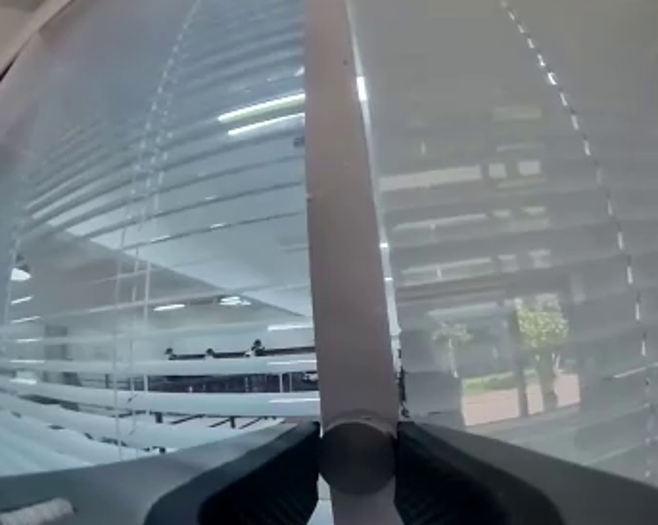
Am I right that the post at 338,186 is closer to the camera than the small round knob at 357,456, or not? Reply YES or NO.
NO
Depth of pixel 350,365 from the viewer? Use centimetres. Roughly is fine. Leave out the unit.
11
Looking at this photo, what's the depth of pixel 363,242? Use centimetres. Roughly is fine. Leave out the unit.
12
